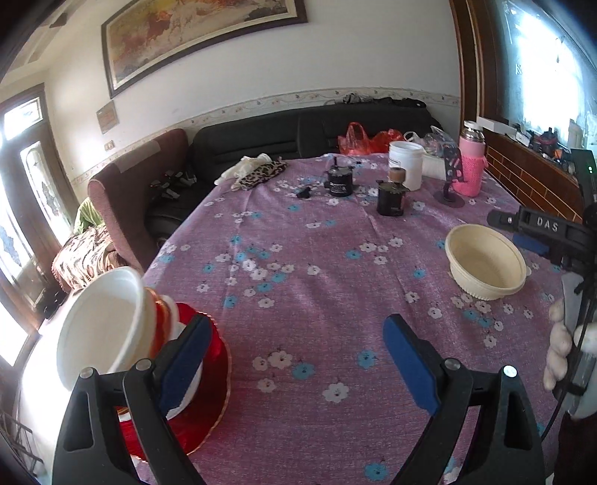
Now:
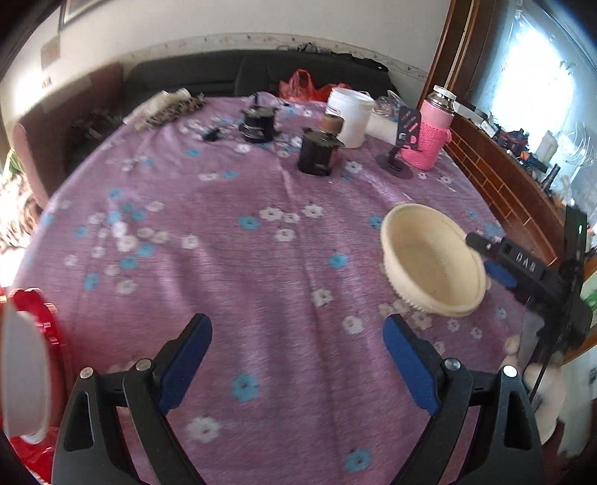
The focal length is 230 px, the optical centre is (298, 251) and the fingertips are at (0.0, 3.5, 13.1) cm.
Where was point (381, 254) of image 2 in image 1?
[447, 265]
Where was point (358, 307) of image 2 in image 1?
[436, 301]
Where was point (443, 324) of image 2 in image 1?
[500, 308]
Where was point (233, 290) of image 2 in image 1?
[351, 298]
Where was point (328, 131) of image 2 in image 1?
[395, 181]
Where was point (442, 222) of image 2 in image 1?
[489, 234]
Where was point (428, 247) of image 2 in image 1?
[481, 254]
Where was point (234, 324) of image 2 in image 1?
[355, 318]
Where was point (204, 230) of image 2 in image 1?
[321, 261]
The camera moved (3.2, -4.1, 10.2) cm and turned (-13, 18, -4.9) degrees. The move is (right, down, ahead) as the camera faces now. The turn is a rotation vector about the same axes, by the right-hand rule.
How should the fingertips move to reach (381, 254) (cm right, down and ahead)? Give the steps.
In image 1: (447, 265)
Lens distortion: too large to triangulate
Estimated depth ~ 25.8 cm
Right of the camera ~ 9.8 cm
Down from the camera ~ 0.4 cm
From the fingertips = (right, down, depth) - fingertips = (9.8, 0.4, 25.8) - (0.0, 3.5, 13.1) = (9.8, -3.1, 12.7) cm
Between the fingers? no
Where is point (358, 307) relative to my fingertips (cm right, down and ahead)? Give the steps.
In image 1: (436, 301)
Lens distortion: too large to triangulate
Estimated depth ~ 21.3 cm
Right of the camera ~ 5.8 cm
Down from the camera ~ 5.4 cm
From the fingertips = (right, down, depth) - fingertips = (5.8, 5.4, 21.3) - (0.0, 3.5, 13.1) = (5.8, 1.9, 8.2) cm
Between the fingers? no
